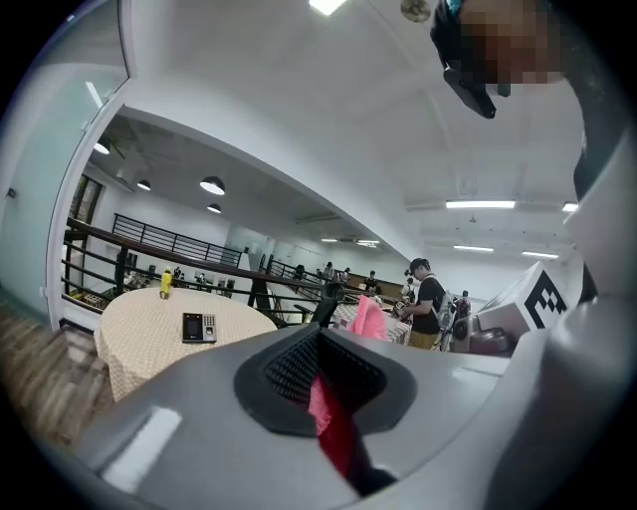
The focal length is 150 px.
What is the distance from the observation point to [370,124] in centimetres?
218.2

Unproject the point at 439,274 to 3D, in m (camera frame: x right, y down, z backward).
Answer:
(4.957, 0.932, -5.110)

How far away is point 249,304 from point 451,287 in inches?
264.54

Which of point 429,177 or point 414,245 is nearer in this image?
point 429,177

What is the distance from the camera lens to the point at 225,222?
22.107 feet

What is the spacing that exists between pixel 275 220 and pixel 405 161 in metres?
6.510

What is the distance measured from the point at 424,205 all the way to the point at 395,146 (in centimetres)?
214.6

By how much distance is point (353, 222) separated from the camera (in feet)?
9.150

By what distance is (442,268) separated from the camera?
5.069m

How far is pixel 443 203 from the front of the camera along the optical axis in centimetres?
338.7

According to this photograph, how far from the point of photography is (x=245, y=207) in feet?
21.743

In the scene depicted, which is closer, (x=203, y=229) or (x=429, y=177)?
(x=429, y=177)

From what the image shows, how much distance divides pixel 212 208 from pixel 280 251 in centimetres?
420.5

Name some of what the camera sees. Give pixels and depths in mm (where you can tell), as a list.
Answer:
- white ceiling (328, 120): 2108 mm
- black railing (150, 242)
- round table (139, 349)

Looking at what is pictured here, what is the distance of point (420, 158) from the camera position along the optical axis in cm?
251.2

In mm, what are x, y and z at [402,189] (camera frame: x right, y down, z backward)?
(2348, -1720, -3669)

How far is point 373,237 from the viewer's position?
333.0cm

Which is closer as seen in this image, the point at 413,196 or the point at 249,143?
the point at 249,143
